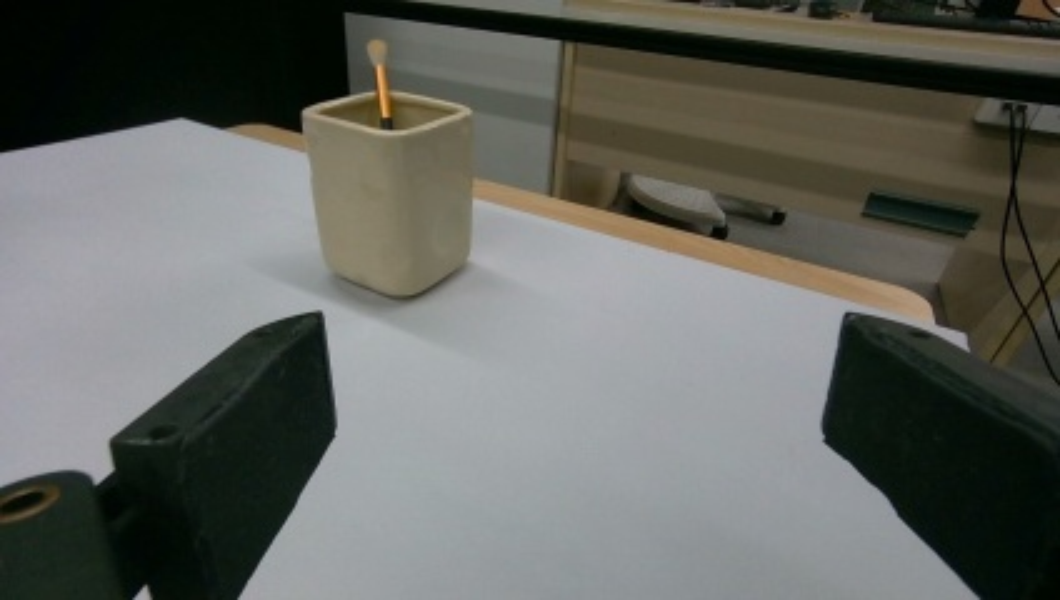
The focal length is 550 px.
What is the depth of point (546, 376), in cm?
28.8
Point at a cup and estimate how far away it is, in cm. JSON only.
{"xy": [391, 191], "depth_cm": 29.5}
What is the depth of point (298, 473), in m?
0.081
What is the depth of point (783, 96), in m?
1.219
